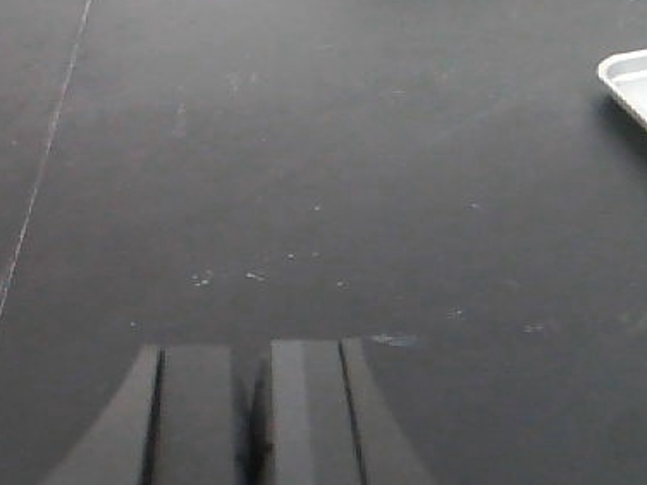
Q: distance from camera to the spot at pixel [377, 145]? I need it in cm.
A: about 38.7 centimeters
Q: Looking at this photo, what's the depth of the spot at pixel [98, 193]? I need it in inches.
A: about 14.8 inches
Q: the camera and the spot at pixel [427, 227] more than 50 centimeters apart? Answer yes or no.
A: no
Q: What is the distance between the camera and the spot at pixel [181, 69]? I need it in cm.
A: about 46.0 centimeters
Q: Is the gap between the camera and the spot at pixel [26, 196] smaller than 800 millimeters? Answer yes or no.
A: yes
